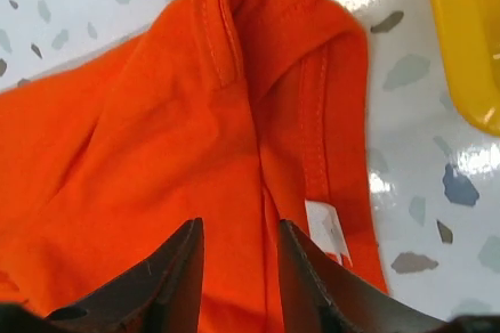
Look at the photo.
To bring the small white tag at (x=327, y=233) within the gripper's grasp, should the gripper travel toward the camera image's left side?

no

Coming at the small white tag at (x=327, y=233) from the side opposite the gripper: is that from the right or left in the image?

right

